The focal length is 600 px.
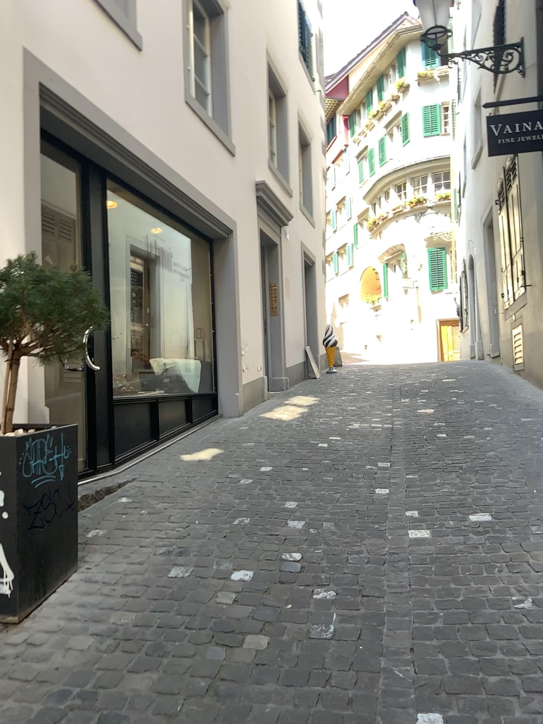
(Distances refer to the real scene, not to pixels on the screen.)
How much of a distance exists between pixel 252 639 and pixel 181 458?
2.71 meters

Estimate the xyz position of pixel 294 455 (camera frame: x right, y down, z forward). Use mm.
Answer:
(173, 769, 4852)

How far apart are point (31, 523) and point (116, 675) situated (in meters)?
0.81

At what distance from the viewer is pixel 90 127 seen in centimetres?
412

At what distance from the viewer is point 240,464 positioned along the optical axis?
4645 mm

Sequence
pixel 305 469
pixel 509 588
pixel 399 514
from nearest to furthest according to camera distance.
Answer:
pixel 509 588 → pixel 399 514 → pixel 305 469

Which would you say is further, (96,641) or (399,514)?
(399,514)

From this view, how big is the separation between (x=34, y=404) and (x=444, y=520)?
2214mm

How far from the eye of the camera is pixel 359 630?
89.6 inches

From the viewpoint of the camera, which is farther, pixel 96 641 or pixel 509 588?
pixel 509 588

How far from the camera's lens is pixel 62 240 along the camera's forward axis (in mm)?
4641

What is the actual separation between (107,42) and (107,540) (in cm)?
356

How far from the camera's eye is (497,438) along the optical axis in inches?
193

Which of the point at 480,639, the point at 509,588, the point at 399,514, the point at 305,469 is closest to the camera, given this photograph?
the point at 480,639

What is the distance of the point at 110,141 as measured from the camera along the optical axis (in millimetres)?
4383

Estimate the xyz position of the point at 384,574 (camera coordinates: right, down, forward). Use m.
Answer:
(0.50, 0.96, 2.71)

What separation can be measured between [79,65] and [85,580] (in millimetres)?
3225

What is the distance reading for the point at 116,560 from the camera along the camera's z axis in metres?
2.97

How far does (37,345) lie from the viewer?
2.62 m

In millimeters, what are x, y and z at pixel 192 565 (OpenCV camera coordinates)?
(-384, 985, 2881)

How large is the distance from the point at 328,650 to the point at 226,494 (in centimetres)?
182

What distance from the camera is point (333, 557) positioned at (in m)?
2.92
